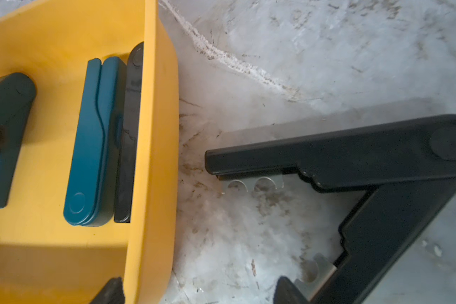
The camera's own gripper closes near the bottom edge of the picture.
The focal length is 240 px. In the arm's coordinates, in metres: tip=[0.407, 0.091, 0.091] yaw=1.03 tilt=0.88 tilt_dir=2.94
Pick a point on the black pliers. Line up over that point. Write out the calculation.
Black pliers: pixel (380, 149)
Going straight down, the gripper lands at: (241, 274)
Offset right in the image ≈ 0.082 m
Offset up in the image ≈ 0.061 m
Image right, in the arm's axes = (cos(yaw), sin(yaw)) = (cos(1.03), sin(1.03)) = (0.515, 0.857)
Image up, in the arm's axes = (-sin(yaw), cos(yaw)) = (-0.857, 0.515)
Move = offset right × image right + offset up × image up = 0.082 × (0.515, 0.857) + 0.061 × (-0.857, 0.515) = (-0.010, 0.102) m
Goal = tip + move = (0.407, 0.091) + (-0.010, 0.102) = (0.397, 0.193) m
Length of the move = √((-0.010)² + 0.102²) = 0.102 m
Lined up already (within 0.02 m)? 0.102 ≥ 0.02, so no
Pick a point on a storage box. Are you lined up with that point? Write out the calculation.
Storage box: pixel (154, 149)
Going straight down, the gripper lands at: (241, 274)
Offset right in the image ≈ -0.030 m
Offset up in the image ≈ 0.061 m
Image right, in the arm's axes = (cos(yaw), sin(yaw)) = (cos(1.03), sin(1.03)) = (0.515, 0.857)
Image up, in the arm's axes = (-sin(yaw), cos(yaw)) = (-0.857, 0.515)
Move = offset right × image right + offset up × image up = -0.030 × (0.515, 0.857) + 0.061 × (-0.857, 0.515) = (-0.068, 0.006) m
Goal = tip + move = (0.407, 0.091) + (-0.068, 0.006) = (0.339, 0.097) m
Length of the move = √((-0.068)² + 0.006²) = 0.068 m
Lined up (within 0.02 m)? 0.068 ≥ 0.02, so no
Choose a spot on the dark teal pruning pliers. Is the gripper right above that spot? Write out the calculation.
Dark teal pruning pliers: pixel (91, 142)
Going straight down, the gripper lands at: (241, 274)
Offset right in the image ≈ -0.111 m
Offset up in the image ≈ 0.090 m
Image right, in the arm's axes = (cos(yaw), sin(yaw)) = (cos(1.03), sin(1.03)) = (0.515, 0.857)
Image up, in the arm's axes = (-sin(yaw), cos(yaw)) = (-0.857, 0.515)
Move = offset right × image right + offset up × image up = -0.111 × (0.515, 0.857) + 0.090 × (-0.857, 0.515) = (-0.134, -0.049) m
Goal = tip + move = (0.407, 0.091) + (-0.134, -0.049) = (0.273, 0.042) m
Length of the move = √((-0.134)² + (-0.049)²) = 0.143 m
Lined up (within 0.02 m)? 0.143 ≥ 0.02, so no
